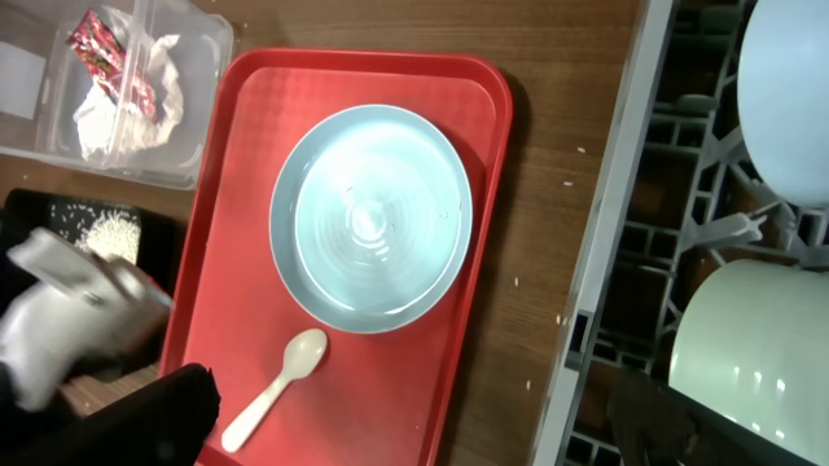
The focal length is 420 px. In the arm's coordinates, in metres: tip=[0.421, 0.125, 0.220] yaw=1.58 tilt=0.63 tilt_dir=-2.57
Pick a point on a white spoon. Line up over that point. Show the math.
White spoon: at (306, 347)
Spot straight below the gripper: (523, 307)
Error right in the picture ≈ -0.185 m
Error up in the picture ≈ -0.041 m
Picture right, in the arm's axes = (cos(yaw), sin(yaw)) = (cos(1.58), sin(1.58)) = (-0.009, 1.000)
Picture up, in the arm's axes = (-sin(yaw), cos(yaw)) = (-1.000, -0.009)
Move = error right · picture right + error up · picture up = -0.185 · (-0.009, 1.000) + (-0.041) · (-1.000, -0.009) = (0.043, -0.185) m
New position = tip + move = (0.421, 0.125) + (0.043, -0.185) = (0.464, -0.060) m
Distance to move = √(0.043² + (-0.185)²) = 0.190 m
Already lined up (within 0.02 m)? 0.190 ≥ 0.02, so no
